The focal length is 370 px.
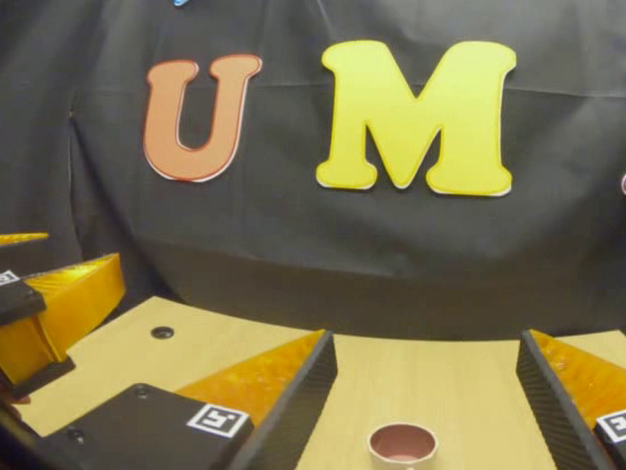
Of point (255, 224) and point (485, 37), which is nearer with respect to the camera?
point (485, 37)

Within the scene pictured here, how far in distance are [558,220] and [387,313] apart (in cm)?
40.4

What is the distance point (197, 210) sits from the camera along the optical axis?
796 mm

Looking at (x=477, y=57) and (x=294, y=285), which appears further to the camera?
(x=294, y=285)

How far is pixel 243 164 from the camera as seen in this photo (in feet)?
2.436

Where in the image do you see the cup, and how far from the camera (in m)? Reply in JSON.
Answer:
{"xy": [404, 453], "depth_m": 0.398}

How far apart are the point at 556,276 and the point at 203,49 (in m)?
0.970

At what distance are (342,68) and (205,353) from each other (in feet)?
2.281

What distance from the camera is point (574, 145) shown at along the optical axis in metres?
0.506

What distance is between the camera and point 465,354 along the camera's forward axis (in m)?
0.649

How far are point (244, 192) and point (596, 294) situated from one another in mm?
775

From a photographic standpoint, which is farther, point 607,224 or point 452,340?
point 452,340

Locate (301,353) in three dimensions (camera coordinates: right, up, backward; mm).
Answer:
(-7, -53, -139)

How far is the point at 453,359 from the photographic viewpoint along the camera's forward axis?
634 millimetres

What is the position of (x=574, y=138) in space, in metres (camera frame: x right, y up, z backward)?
(0.464, 0.190, -0.504)

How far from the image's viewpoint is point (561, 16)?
0.470 m

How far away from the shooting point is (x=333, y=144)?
67.7 centimetres

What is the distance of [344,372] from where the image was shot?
63.5cm
